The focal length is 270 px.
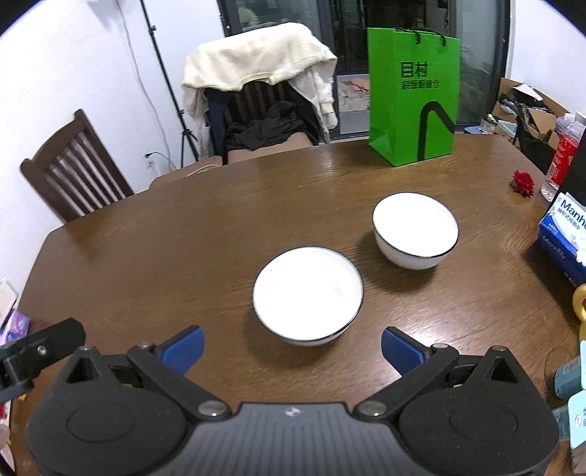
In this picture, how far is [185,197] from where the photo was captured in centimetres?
52.5

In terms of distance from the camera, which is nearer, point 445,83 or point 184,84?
point 445,83

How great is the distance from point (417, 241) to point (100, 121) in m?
1.318

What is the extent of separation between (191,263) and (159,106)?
141.3 centimetres

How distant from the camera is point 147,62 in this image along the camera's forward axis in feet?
3.394

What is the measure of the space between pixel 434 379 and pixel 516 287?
1.213 feet

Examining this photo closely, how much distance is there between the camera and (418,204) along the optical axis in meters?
0.352

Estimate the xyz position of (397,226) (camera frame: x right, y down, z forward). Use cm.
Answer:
(14.3, -5.4, 35.8)

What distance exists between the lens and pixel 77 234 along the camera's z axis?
531 mm

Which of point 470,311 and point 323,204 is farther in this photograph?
point 323,204

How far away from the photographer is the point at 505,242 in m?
0.352

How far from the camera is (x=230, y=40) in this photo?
0.838m

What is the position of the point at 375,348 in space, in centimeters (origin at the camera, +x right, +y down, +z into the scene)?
(9.4, 9.6, 29.6)

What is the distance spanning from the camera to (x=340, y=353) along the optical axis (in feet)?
0.978

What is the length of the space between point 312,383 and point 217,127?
1169 millimetres

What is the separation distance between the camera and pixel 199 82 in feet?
2.918

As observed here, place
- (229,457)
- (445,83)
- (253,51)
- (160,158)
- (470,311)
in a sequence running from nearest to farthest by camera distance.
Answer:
1. (229,457)
2. (470,311)
3. (445,83)
4. (253,51)
5. (160,158)
